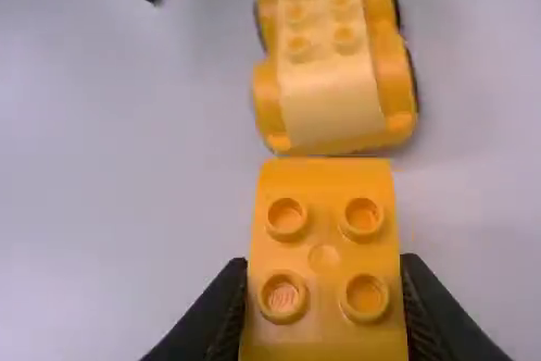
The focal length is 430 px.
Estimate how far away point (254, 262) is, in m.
0.088
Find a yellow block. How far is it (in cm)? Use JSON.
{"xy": [326, 314], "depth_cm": 8.2}
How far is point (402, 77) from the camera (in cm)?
14.2
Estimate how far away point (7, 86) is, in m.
0.236
